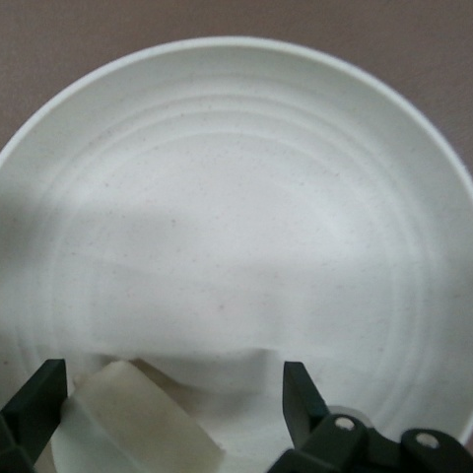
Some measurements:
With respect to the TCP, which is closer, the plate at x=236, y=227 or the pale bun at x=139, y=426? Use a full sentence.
Between the plate at x=236, y=227 and the pale bun at x=139, y=426, my fingertips are closest to the pale bun.
